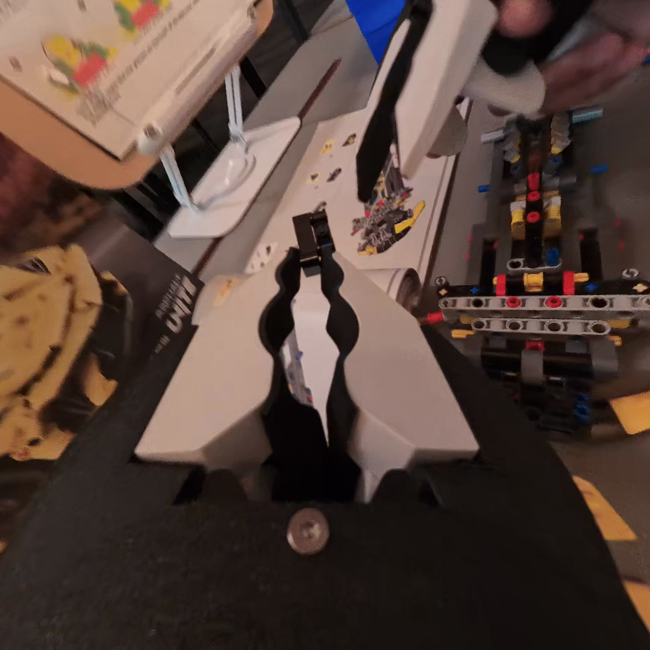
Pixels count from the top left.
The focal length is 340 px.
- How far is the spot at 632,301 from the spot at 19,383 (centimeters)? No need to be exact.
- about 36 cm
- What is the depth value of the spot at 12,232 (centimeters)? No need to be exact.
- about 23 cm
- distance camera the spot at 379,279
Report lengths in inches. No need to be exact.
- about 8 in
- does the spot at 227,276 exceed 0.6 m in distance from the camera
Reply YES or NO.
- NO
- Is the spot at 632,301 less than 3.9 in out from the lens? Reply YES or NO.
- NO
